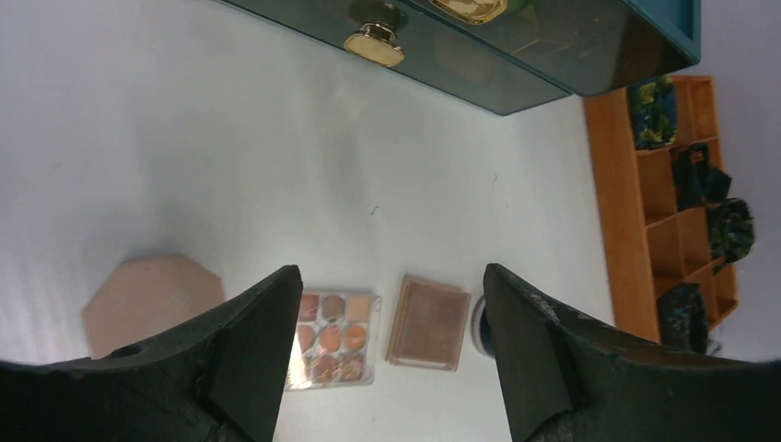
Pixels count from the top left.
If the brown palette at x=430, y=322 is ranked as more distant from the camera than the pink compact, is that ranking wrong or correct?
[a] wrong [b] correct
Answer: b
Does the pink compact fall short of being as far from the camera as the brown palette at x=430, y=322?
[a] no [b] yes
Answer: b
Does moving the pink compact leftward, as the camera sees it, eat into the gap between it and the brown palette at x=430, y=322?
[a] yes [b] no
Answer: b
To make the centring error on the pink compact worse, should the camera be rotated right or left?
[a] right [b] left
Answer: a
